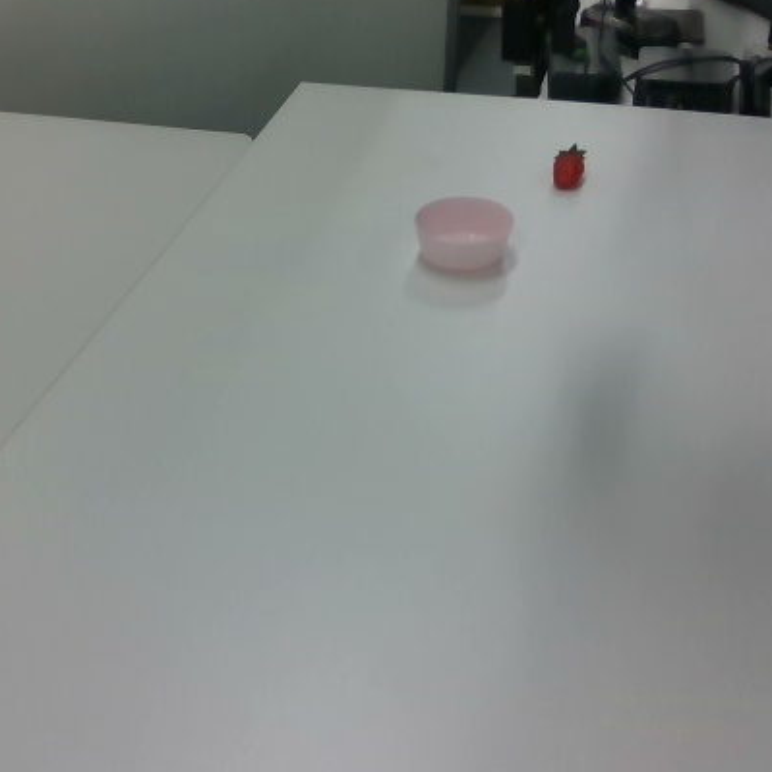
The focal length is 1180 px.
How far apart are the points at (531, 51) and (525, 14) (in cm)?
3.3
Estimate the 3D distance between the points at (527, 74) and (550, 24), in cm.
4.6
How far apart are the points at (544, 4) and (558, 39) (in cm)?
10.3
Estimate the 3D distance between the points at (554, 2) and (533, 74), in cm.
6.2
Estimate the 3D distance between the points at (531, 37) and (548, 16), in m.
0.036
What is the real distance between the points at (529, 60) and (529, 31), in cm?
2.5
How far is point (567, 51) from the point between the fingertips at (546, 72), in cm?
4.3
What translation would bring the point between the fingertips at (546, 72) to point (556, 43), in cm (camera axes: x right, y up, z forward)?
1.6, 3.4, 2.3
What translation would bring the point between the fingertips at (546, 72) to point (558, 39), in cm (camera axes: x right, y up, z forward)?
1.6, 3.7, 2.0
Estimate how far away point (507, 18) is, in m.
1.019
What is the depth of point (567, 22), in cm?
111.4
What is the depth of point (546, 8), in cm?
104.0
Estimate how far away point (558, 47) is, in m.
1.134
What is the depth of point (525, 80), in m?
1.063
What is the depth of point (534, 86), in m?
1.069
